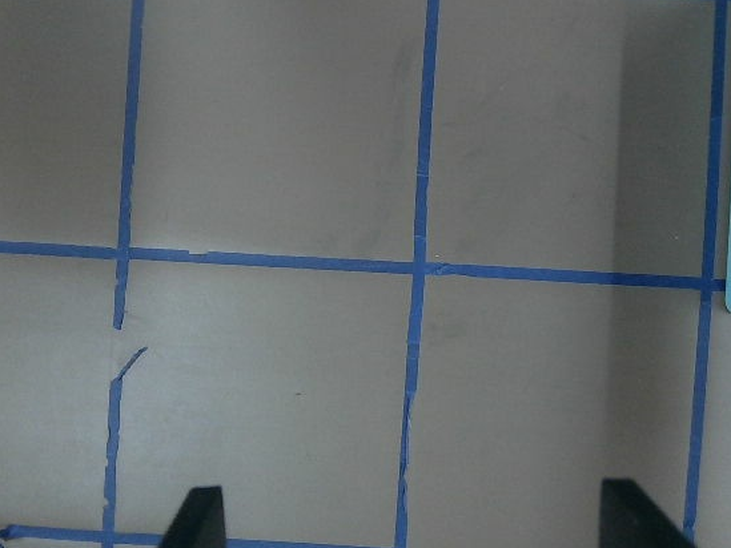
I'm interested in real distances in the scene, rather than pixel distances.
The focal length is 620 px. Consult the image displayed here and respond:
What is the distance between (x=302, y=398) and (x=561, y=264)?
24.3 centimetres

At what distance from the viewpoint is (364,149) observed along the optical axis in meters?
0.510

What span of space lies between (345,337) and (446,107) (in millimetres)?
209

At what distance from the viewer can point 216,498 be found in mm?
140

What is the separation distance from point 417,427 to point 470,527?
0.313ft

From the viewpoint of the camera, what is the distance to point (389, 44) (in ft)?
1.665

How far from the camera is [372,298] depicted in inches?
20.22

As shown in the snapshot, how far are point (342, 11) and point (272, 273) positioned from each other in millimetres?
225

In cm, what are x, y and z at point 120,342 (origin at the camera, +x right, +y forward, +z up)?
(-20.5, 51.7, -5.7)

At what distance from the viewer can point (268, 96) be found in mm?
510

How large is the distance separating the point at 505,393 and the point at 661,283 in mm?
158

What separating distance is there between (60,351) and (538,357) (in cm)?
40.0

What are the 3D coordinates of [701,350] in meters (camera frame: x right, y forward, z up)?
(0.280, 0.512, -0.064)

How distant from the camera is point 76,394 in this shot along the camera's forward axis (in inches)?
20.42

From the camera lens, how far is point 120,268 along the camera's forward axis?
1.690 feet

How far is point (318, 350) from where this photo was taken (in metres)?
0.515

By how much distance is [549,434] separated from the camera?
20.27 inches

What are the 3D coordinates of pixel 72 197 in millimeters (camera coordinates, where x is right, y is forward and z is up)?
(-245, 514, 64)
